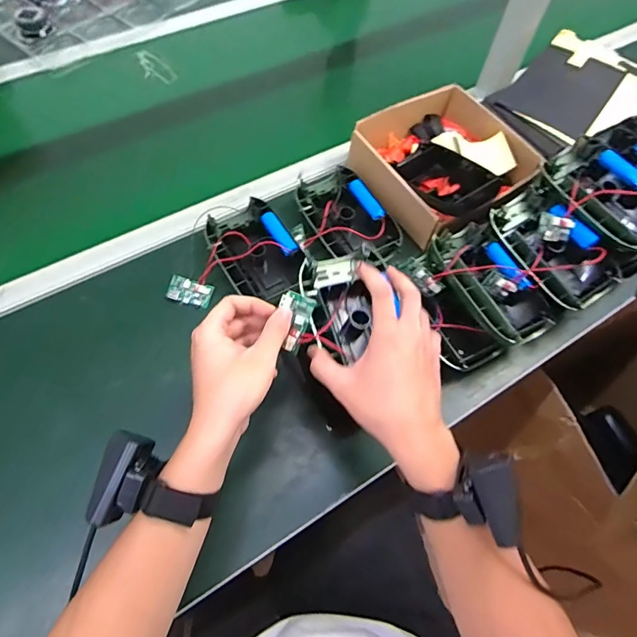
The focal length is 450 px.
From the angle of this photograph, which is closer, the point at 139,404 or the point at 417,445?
the point at 417,445

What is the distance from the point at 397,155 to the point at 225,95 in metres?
0.327

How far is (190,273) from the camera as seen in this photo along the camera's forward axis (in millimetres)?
582

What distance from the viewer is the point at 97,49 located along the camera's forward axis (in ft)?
2.573

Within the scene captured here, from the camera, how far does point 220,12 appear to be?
88.9 cm

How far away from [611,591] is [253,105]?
1.028m

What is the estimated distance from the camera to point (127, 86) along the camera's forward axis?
78.9 cm

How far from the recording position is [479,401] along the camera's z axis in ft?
1.744

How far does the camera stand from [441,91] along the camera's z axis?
0.687 metres

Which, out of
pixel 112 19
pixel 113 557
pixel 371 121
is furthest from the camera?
pixel 112 19

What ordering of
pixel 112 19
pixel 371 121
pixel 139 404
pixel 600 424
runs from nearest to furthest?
pixel 139 404
pixel 371 121
pixel 112 19
pixel 600 424

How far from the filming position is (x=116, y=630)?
0.336 metres

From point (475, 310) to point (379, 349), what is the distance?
180mm

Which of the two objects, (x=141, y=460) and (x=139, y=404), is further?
(x=139, y=404)

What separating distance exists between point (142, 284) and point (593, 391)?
49.01 inches

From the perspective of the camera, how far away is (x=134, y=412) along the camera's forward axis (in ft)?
1.698

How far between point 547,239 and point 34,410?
0.620 m

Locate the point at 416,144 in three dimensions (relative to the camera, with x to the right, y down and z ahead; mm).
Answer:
(146, -260, 670)

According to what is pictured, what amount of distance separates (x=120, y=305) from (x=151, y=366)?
89 mm

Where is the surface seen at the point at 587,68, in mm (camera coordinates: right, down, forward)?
(490, -456, 815)

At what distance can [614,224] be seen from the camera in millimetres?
529

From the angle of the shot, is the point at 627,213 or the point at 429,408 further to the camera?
the point at 627,213

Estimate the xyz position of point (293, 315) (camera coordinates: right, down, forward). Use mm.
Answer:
(-24, -3, 425)
